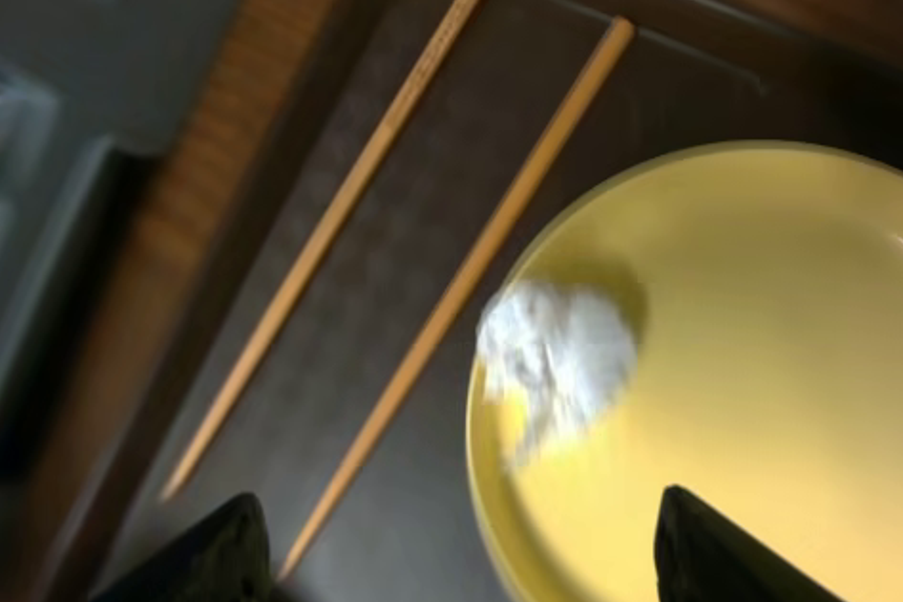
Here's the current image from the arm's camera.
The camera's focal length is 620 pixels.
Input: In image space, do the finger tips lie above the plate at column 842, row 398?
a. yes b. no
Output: b. no
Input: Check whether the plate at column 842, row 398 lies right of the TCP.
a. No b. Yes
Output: b. Yes
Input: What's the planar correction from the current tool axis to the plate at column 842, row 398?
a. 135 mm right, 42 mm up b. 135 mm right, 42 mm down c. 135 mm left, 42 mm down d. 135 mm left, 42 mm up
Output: b. 135 mm right, 42 mm down
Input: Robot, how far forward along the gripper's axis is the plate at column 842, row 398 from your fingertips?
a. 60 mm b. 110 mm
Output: b. 110 mm
